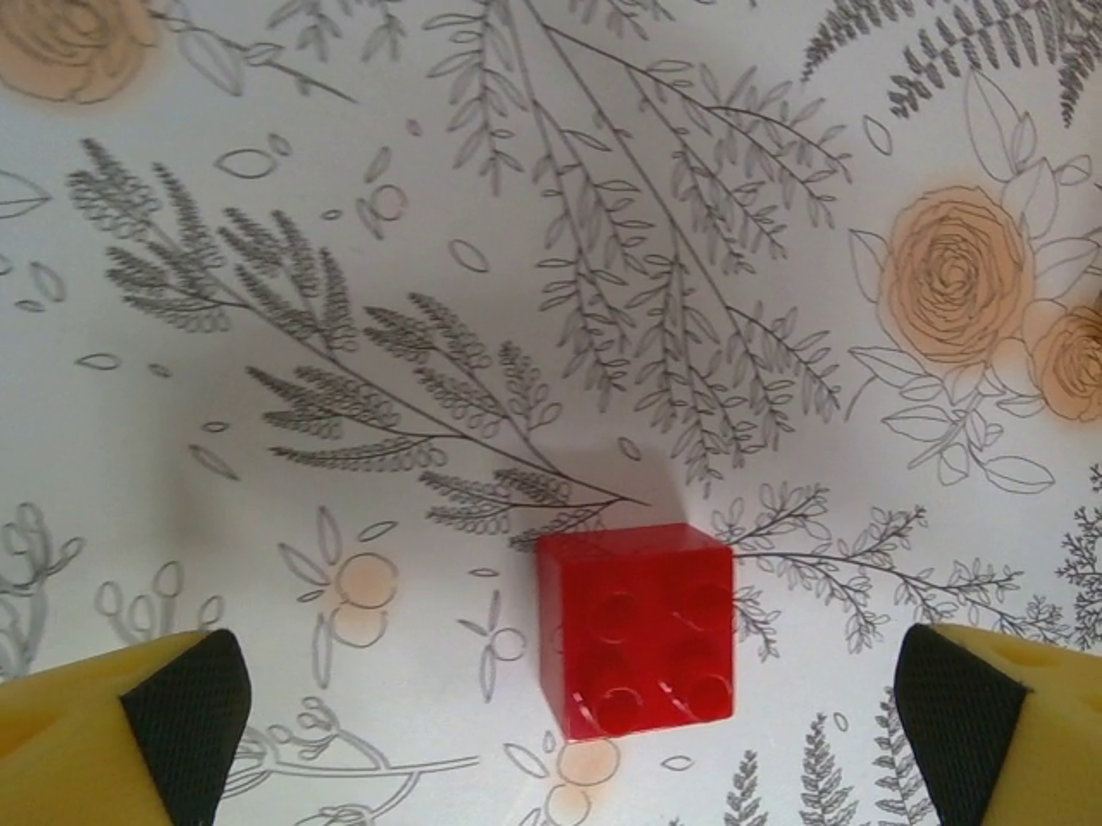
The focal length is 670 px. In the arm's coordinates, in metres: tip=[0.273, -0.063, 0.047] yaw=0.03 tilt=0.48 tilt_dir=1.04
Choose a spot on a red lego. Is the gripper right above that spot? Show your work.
Red lego: pixel (637, 601)
Spot straight below the gripper: (530, 603)
Gap right in the picture ~ 0.016 m
Gap up in the picture ~ 0.003 m
Picture right, in the arm's axes = (cos(yaw), sin(yaw)) = (cos(0.03), sin(0.03)) = (1.000, 0.030)
Picture up, in the arm's axes = (-sin(yaw), cos(yaw)) = (-0.030, 1.000)
Move = gap right * picture right + gap up * picture up = 0.016 * (1.000, 0.030) + 0.003 * (-0.030, 1.000) = (0.016, 0.003) m
Goal = tip + move = (0.273, -0.063) + (0.016, 0.003) = (0.289, -0.060) m
Distance to move = sqrt(0.016**2 + 0.003**2) = 0.016 m
Lined up (within 0.02 m)? 0.016 < 0.02, so yes
